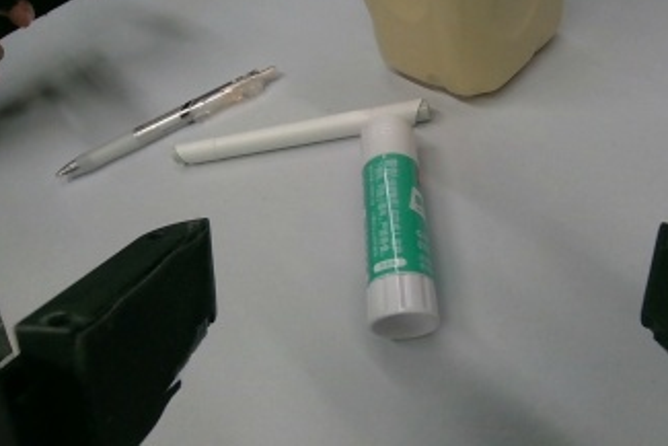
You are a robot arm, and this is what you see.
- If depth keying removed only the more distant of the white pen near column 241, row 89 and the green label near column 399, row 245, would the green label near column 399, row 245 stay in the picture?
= yes
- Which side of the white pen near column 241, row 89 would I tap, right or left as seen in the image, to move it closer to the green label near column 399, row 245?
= left
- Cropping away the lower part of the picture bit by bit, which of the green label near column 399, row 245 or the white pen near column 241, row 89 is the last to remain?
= the white pen
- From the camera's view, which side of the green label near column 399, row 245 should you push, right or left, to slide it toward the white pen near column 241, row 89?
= right
